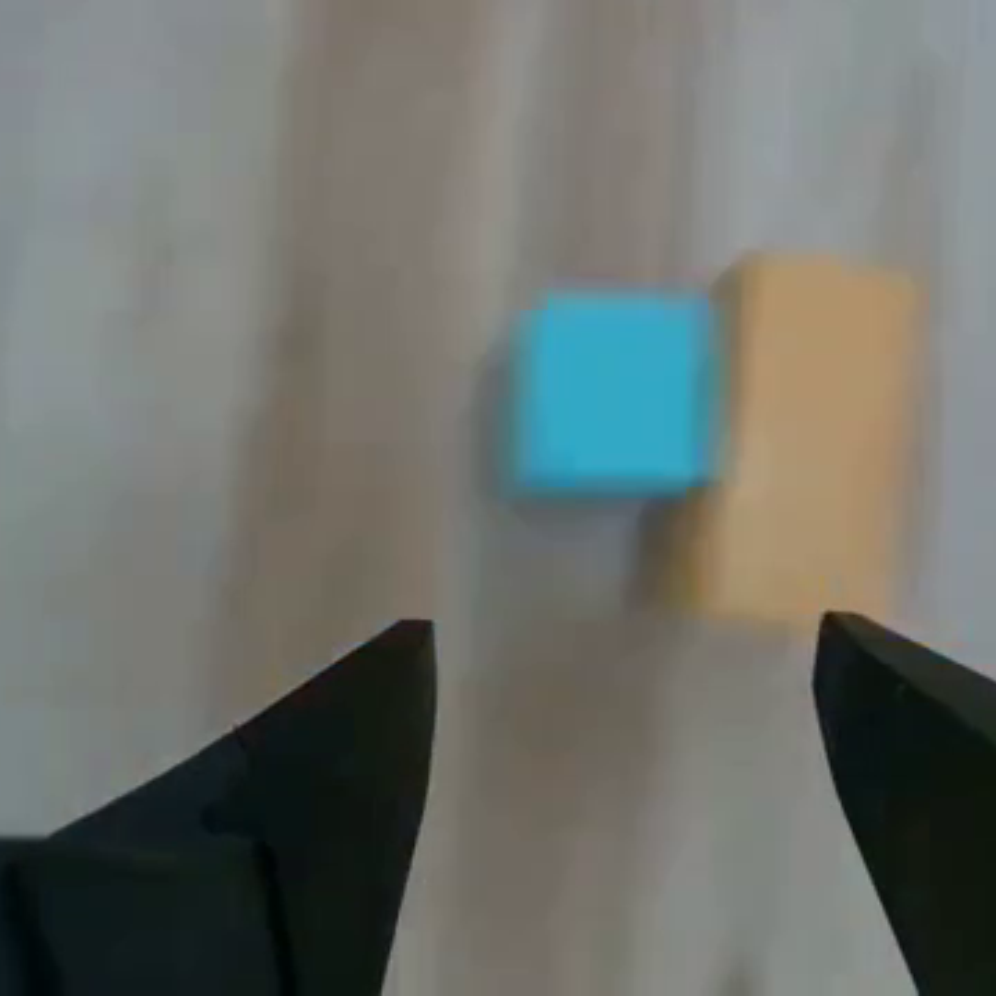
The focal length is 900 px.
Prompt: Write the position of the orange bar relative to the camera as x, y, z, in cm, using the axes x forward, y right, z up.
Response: [14.2, 4.0, 1.1]

